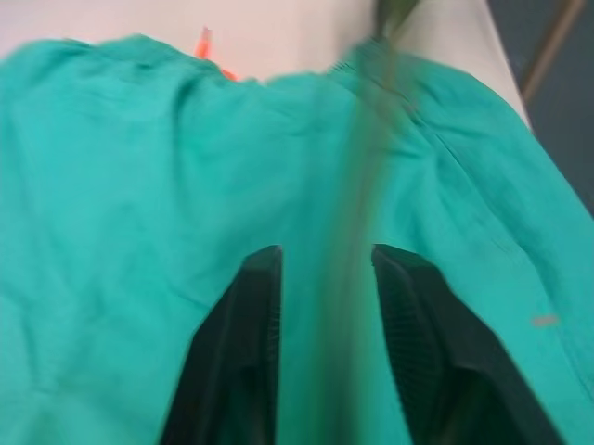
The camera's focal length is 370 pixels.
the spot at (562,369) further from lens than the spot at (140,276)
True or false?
False.
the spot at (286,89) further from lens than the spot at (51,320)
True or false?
True.
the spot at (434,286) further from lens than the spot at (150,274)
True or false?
False.
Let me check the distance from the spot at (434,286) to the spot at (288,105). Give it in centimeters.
It comes to 15.2 cm.
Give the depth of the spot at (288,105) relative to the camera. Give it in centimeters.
Looks like 19.8 cm.
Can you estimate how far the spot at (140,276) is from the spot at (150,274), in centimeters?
Straight line: 0.5 cm.
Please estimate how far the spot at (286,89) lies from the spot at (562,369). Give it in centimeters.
18.0 cm or so.
